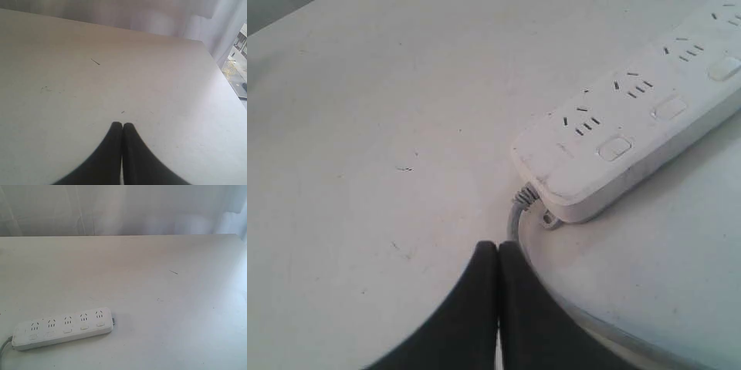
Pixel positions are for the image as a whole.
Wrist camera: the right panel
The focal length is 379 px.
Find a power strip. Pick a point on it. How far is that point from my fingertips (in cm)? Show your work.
Where the fingertips would meet: pixel (497, 268), depth ≈ 12.0 cm
Power strip: pixel (632, 116), depth ≈ 22.4 cm
Ahead = object depth - fingertip depth = 22.4 - 12.0 = 10.4 cm
Right of the fingertips ≈ 8.0 cm
Down from the fingertips ≈ -6.2 cm
Straight-line distance = √(ahead² + right² + down²) = √(10.4² + 8.0² + (-6.2)²) = 14.5 cm
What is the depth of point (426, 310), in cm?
22.7
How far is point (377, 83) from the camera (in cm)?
40.4
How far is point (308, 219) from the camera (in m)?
0.311
